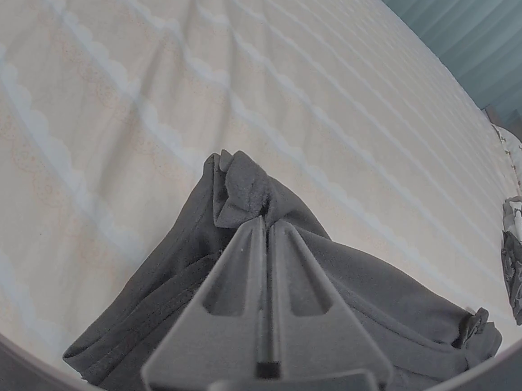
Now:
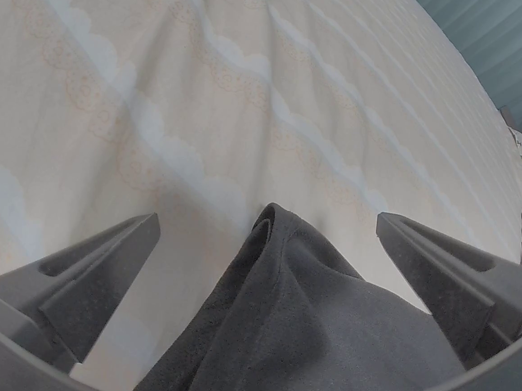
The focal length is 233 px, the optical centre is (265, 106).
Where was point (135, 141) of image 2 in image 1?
[140, 124]
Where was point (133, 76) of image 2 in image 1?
[138, 86]
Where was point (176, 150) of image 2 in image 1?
[165, 131]
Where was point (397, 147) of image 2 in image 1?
[341, 136]
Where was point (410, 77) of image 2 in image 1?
[365, 81]
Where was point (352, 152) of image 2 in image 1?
[295, 137]
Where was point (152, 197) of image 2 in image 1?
[150, 157]
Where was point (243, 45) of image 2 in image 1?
[211, 64]
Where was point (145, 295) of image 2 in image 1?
[143, 215]
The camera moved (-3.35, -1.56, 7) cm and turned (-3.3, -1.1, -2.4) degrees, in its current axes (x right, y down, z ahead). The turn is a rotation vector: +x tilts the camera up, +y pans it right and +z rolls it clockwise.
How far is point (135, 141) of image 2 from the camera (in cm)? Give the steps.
In image 1: (140, 124)
Lens distortion: too large to triangulate
Depth by eye ~ 10.0 cm
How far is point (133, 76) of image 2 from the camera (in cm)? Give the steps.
In image 1: (138, 86)
Lens distortion: too large to triangulate
Depth by eye ~ 10.6 cm
